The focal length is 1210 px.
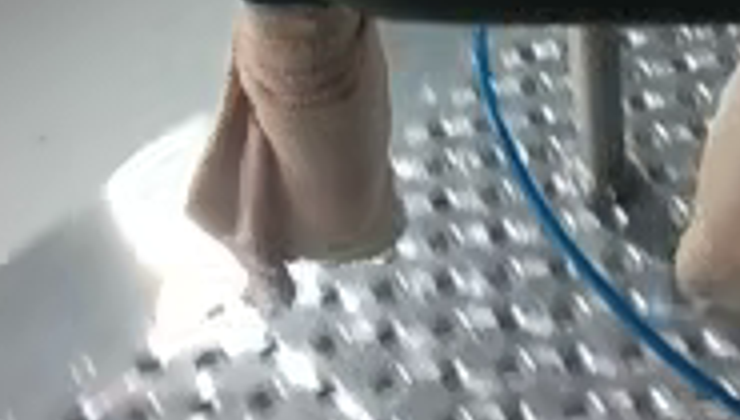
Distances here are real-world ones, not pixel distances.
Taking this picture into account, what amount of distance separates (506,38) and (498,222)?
0.245 ft

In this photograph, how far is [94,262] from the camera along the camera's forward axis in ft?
1.059

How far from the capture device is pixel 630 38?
0.347 metres

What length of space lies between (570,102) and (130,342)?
132 millimetres

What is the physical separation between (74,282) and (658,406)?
0.151 m

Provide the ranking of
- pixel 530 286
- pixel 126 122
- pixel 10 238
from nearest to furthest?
pixel 530 286 < pixel 10 238 < pixel 126 122

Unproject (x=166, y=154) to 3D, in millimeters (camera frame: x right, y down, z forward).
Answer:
(-57, -16, 349)

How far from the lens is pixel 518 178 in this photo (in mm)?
314

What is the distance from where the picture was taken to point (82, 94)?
0.375m

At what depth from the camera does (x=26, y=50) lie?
0.396 meters

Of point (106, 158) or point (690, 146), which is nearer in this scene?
point (690, 146)

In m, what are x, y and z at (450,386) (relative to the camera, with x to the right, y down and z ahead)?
(0.018, 0.040, 0.275)

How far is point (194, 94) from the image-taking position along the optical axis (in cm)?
36.5

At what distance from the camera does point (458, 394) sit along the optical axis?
273 millimetres

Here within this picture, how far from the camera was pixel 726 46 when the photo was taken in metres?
0.338

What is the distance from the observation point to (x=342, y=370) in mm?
284

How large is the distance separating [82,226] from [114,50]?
77mm

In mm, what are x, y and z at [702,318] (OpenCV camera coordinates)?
(76, 25, 274)

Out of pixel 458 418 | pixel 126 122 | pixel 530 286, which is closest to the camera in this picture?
pixel 458 418

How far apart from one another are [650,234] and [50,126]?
0.180m

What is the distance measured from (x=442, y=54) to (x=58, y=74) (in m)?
0.120

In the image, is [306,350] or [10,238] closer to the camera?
[306,350]

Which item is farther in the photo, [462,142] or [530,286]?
[462,142]
